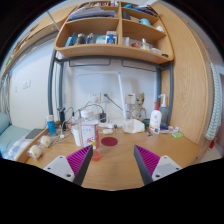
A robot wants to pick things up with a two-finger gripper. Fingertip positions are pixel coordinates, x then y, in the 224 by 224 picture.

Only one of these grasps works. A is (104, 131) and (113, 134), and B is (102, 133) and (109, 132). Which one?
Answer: A

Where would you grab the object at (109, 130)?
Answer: [[102, 133], [113, 132]]

